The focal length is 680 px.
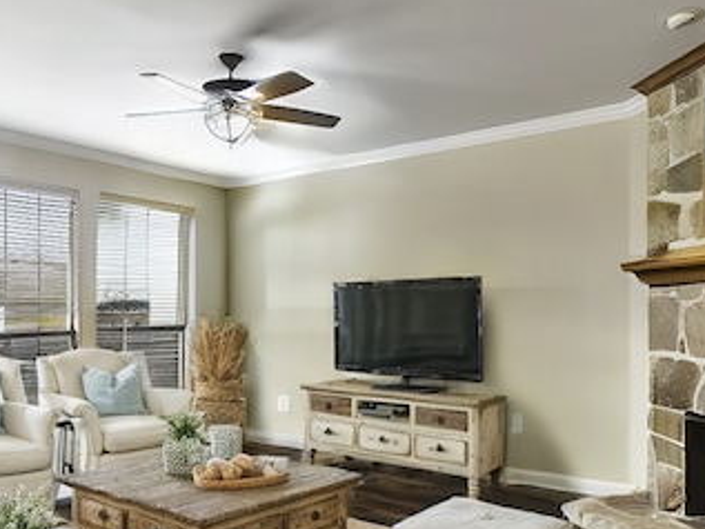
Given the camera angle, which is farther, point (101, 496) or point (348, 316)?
point (348, 316)

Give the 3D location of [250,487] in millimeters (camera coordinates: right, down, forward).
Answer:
(-462, 1006, 2970)

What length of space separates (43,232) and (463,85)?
3387 mm

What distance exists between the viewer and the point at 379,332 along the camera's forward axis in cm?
536

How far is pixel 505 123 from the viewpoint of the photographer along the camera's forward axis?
16.4 feet

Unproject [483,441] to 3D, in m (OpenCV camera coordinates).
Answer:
(0.88, 1.21, 4.62)

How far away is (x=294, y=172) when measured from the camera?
631cm

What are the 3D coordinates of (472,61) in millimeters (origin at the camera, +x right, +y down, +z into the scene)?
(627, -1067, 3785)

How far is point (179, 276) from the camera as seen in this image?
646 cm

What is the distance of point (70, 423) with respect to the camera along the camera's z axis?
431 centimetres

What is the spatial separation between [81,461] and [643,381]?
3.60m

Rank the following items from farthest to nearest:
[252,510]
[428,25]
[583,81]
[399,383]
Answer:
[399,383]
[583,81]
[428,25]
[252,510]

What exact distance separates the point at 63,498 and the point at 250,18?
10.7 feet

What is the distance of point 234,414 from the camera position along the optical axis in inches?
235

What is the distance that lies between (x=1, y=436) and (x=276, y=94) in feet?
8.63

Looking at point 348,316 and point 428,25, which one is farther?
point 348,316

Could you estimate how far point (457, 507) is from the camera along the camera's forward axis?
2.85 m

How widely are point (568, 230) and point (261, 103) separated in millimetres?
2404

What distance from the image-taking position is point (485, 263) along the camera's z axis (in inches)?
203

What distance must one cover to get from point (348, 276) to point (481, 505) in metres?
3.23

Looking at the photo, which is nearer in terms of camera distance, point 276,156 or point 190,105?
point 190,105

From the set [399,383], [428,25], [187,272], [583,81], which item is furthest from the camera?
[187,272]

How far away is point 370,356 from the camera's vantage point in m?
5.40
